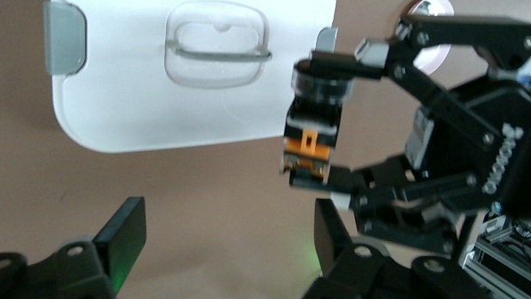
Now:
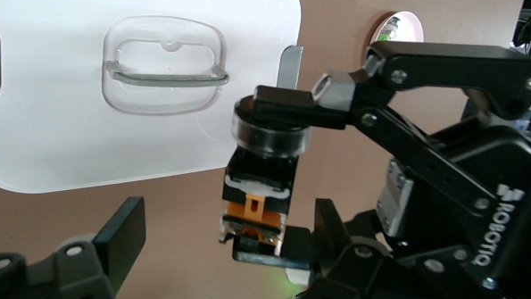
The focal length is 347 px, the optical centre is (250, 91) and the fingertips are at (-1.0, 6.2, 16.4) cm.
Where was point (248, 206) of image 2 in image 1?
[304, 141]
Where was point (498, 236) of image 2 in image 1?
[503, 168]
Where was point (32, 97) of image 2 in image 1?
[110, 70]
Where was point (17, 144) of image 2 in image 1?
[98, 109]
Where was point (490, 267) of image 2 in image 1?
[496, 193]
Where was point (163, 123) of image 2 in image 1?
[215, 95]
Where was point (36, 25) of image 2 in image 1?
[114, 9]
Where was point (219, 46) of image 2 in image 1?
[262, 28]
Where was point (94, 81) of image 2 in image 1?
[158, 57]
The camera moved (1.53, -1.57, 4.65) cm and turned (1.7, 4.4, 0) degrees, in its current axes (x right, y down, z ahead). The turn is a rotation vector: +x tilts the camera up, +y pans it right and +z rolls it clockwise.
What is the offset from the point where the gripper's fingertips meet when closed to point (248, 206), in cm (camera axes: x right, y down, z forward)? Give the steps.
In image 1: (304, 141)
Lens distortion: small
With the camera's turn undone = (304, 141) rotated by (-1.7, -4.4, 0) degrees = (277, 151)
Parallax in y = 151 - 206 = -55 px
Pixels from centre = 151 - 91 = 60 px
Depth = (focal length * move down - pixels from centre * move ahead) / parallax = (347 * (-1.57) - 60 * 4.65) / (-55) = (-544.79 - 279) / (-55) = -823.79 / (-55) = 15.0 cm
Right of the camera = (x - centre x) * depth / focal length = (248 - 250) * 15.0 / 347 = -0.1 cm
Down from the camera = (y - centre y) * depth / focal length = (206 - 91) * 15.0 / 347 = 5.0 cm
From the fingertips = (right, down, depth) - fingertips = (-0.1, 5.0, 15.0) - (-1.0, 6.2, 16.4) = (0.9, -1.2, -1.4) cm
Between the fingers? maybe
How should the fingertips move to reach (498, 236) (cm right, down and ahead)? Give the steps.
In image 1: (503, 168)
Lens distortion: small
With the camera's turn undone = (503, 168) rotated by (-1.7, -4.4, 0) degrees = (466, 175)
Parallax in y = 175 - 236 = -61 px
Pixels from centre = 175 - 91 = 84 px
Depth = (focal length * move down - pixels from centre * move ahead) / parallax = (347 * (-1.57) - 84 * 4.65) / (-61) = (-544.79 - 390.6) / (-61) = -935.39 / (-61) = 15.3 cm
Right of the camera = (x - centre x) * depth / focal length = (498 - 250) * 15.3 / 347 = 10.9 cm
Down from the camera = (y - centre y) * depth / focal length = (236 - 91) * 15.3 / 347 = 6.4 cm
From the fingertips = (right, down, depth) - fingertips = (10.9, 6.4, 15.3) - (-1.0, 6.2, 16.4) = (11.9, 0.2, -1.1) cm
Between the fingers? no
